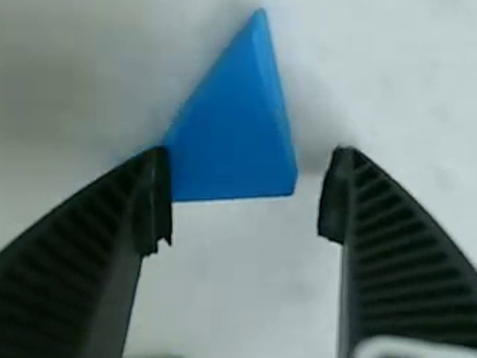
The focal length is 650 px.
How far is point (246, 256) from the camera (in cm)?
13.1
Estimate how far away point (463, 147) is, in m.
0.11
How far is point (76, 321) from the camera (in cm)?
8.7
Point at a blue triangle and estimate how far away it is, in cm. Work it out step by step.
Position in the image: (233, 127)
Opposite edges: (176, 116), (285, 101)
Size in pixels = sqrt((285 - 176)^2 + (116 - 101)^2) = 110 px
Physical size ≈ 2.0 cm
Depth = focal length * physical size / size in pixels = 650 * 2.0 / 110 = 11.8 cm
